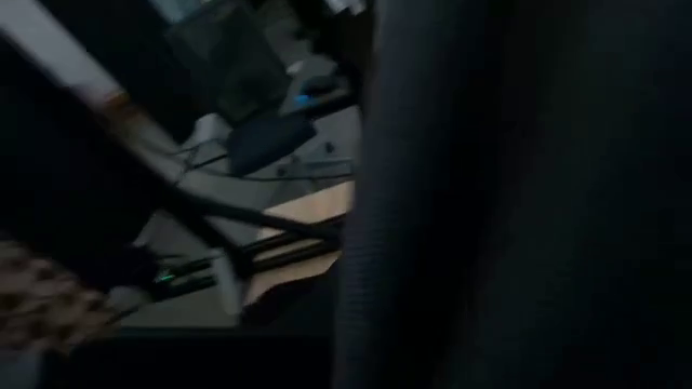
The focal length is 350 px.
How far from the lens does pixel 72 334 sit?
1.780 metres

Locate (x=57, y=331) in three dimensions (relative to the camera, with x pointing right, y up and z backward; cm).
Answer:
(-143.9, -67.7, -173.0)

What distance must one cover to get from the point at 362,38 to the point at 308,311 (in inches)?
16.20

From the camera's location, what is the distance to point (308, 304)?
0.068 m

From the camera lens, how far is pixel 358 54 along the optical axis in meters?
0.421

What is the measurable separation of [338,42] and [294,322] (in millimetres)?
402

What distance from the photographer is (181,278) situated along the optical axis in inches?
31.35

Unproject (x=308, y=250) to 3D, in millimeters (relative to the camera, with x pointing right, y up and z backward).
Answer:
(-73, -111, -720)

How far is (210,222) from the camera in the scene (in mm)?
630

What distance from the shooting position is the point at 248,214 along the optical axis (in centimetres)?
64.8

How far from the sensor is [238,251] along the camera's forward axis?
686 millimetres

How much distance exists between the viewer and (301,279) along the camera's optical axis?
69.3 cm

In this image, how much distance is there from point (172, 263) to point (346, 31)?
0.692m

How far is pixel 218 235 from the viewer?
644 millimetres

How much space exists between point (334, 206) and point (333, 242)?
0.116m

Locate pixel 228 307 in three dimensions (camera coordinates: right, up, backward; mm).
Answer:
(-221, -213, -665)

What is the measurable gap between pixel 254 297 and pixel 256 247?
4.35 inches
